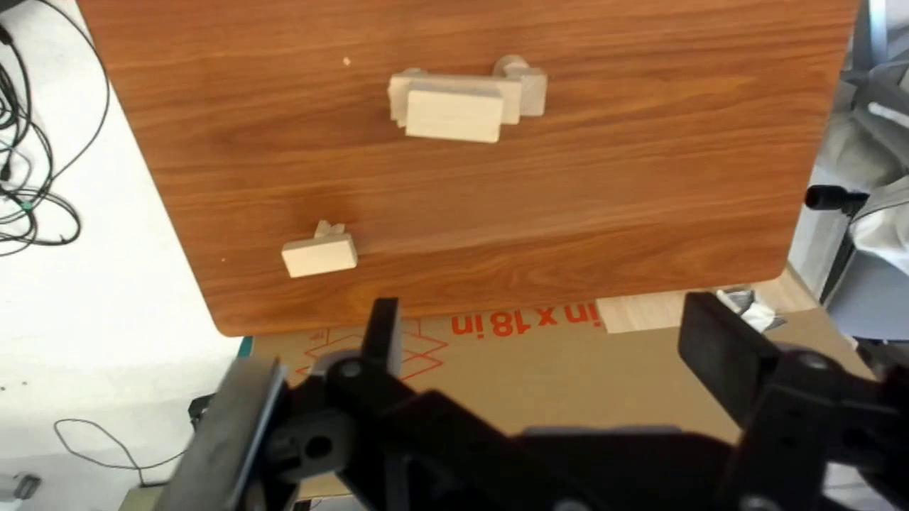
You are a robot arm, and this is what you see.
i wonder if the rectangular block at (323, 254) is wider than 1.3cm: Yes.
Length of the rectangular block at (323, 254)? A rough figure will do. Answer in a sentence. The real-world length of the rectangular block at (323, 254) comes to approximately 6cm.
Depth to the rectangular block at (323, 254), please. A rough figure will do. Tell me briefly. The camera depth at the rectangular block at (323, 254) is 45cm.
